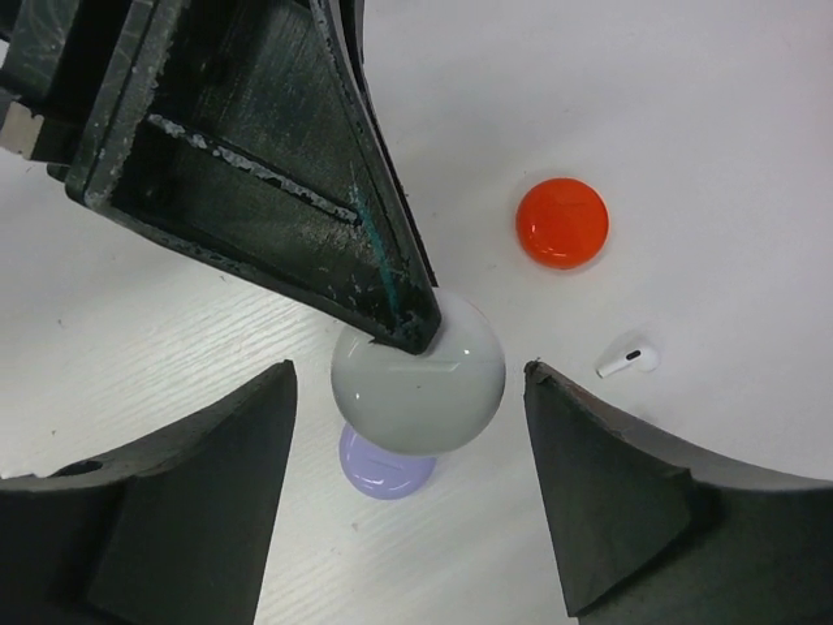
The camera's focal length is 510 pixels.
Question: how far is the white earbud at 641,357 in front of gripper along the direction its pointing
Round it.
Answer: 0.07 meters.

